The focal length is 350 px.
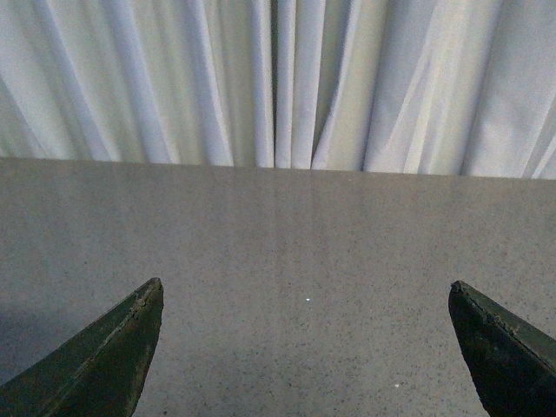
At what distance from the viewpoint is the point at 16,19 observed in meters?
0.628

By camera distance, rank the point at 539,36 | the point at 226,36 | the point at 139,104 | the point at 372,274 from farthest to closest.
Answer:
1. the point at 139,104
2. the point at 226,36
3. the point at 539,36
4. the point at 372,274

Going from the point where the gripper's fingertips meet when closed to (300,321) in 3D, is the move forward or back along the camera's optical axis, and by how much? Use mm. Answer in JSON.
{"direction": "forward", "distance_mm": 268}

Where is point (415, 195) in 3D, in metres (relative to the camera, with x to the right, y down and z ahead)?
(0.235, -0.030, 0.591)

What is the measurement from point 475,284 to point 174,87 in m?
0.599

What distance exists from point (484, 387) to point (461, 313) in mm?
18

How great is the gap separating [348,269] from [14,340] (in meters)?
0.380

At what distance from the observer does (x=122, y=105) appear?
69.5 cm

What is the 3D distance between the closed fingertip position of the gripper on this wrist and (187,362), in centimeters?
27.6

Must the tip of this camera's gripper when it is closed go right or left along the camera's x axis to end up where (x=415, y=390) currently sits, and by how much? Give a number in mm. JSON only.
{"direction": "right", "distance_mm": 112}

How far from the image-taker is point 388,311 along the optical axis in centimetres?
37.7

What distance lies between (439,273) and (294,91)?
36.7cm

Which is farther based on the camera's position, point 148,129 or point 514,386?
point 148,129

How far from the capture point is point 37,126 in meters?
0.727

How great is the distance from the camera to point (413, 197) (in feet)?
1.921

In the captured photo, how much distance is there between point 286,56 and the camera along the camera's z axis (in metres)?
0.548

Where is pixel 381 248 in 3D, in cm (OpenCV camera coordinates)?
(14.0, 4.9, 46.9)

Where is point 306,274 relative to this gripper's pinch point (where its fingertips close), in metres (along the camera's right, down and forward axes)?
(0.027, 0.054, 0.331)

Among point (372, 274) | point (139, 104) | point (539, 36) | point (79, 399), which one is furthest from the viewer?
point (139, 104)

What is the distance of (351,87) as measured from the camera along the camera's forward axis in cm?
58.0

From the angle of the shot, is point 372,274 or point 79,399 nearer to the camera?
point 79,399

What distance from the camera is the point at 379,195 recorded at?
1.944ft

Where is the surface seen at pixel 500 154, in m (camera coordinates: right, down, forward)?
(0.385, -0.101, 0.593)

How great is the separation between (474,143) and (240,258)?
46.0 centimetres

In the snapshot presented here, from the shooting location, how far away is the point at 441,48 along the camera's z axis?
1.663ft

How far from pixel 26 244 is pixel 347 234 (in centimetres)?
47.0
